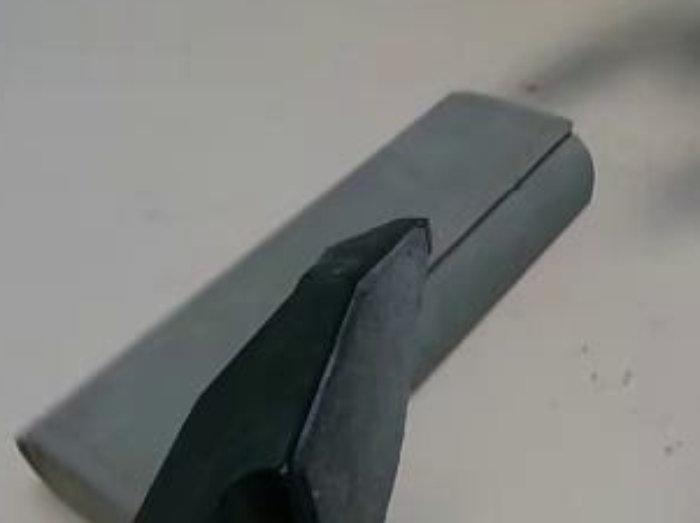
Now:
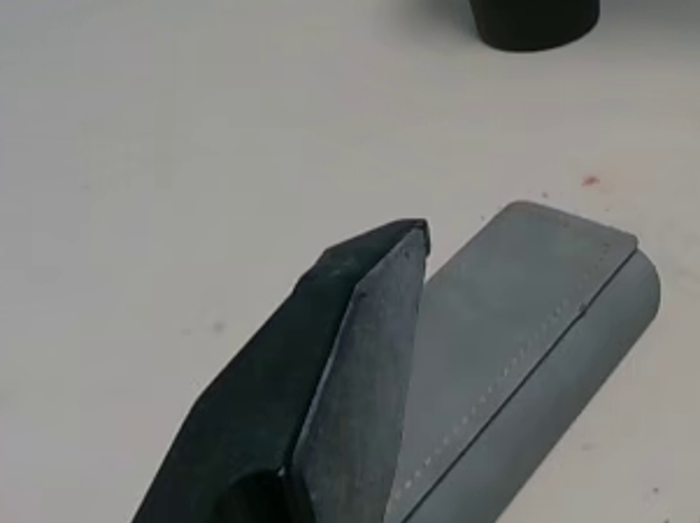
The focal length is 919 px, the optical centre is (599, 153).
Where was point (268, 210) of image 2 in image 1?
[207, 112]
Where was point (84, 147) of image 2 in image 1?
[17, 56]
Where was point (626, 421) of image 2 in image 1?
[558, 292]
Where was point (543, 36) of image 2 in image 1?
out of view
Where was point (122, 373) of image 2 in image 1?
[54, 255]
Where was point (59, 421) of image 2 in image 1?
out of view
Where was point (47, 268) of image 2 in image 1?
out of view
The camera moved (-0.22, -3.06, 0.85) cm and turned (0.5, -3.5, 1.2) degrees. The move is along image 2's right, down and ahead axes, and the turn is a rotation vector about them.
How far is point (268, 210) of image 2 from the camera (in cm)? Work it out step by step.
In image 1: (207, 112)
Lens distortion: small
Corrected for the turn = (207, 112) rotated by (-0.5, 3.5, -1.2) degrees = (271, 128)
Disparity in y = 128 - 210 = -82 px
Pixels from centre = 128 - 153 = -25 px
Depth = (focal length * move down - pixels from centre * move ahead) / disparity = (919 * (-3.06) - (-25) * 0.85) / (-82) = (-2812.14 - (-21.25)) / (-82) = -2790.89 / (-82) = 34.0 cm
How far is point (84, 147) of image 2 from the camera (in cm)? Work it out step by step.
In image 1: (17, 56)
Lens distortion: too large to triangulate
Estimated depth ~ 39.7 cm
